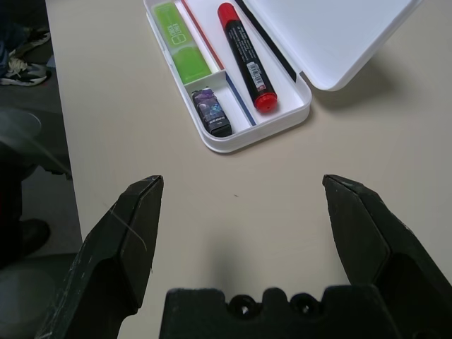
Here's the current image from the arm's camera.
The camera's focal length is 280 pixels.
| the small dark eraser seen at (215,121) width estimate | 1.7 cm |
| depth of the small dark eraser seen at (215,121) | 19.5 cm |
| range the small dark eraser seen at (215,121) to the red marker seen at (264,97) | 4.0 cm |
